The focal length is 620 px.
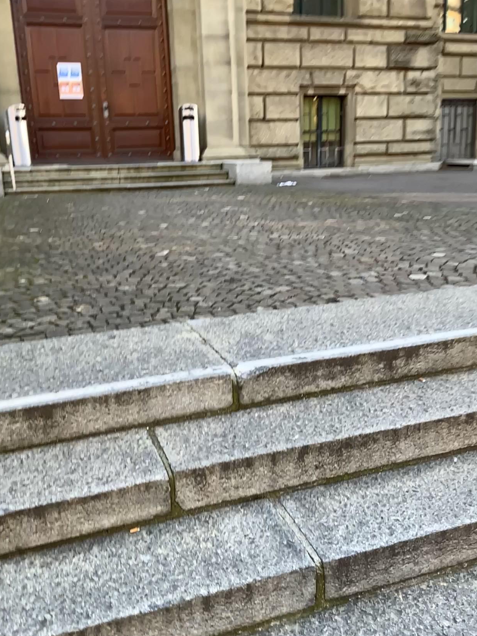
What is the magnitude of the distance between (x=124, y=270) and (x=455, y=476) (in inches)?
100

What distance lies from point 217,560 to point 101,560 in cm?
31

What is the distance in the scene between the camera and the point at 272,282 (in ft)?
11.6

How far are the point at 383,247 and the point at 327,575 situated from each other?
3075mm

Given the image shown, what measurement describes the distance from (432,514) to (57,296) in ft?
7.55

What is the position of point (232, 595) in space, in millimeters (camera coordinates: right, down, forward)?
(-16, 701, 1563)

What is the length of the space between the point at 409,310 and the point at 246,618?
67.3 inches

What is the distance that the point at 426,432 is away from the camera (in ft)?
6.91

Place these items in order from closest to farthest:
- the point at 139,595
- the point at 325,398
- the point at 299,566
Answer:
the point at 139,595
the point at 299,566
the point at 325,398

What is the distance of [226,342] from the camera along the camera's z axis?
2488 mm

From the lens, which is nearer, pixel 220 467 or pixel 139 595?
pixel 139 595

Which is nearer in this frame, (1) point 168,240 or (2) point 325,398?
(2) point 325,398

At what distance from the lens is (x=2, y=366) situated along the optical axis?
232cm

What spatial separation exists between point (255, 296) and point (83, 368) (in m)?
1.22

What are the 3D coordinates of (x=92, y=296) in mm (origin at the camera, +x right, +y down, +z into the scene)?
(-789, -117, 3344)

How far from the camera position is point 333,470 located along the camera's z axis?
198 centimetres

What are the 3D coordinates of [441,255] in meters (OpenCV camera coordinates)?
(1.33, -0.41, 4.06)

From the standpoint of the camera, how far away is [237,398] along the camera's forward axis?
2.21 meters

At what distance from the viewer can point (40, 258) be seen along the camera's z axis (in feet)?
14.4

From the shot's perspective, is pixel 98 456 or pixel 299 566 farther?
pixel 98 456

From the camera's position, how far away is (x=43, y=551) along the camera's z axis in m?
1.70

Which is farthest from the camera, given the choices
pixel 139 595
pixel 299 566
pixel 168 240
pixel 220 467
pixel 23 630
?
pixel 168 240

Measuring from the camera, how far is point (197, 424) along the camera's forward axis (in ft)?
6.84
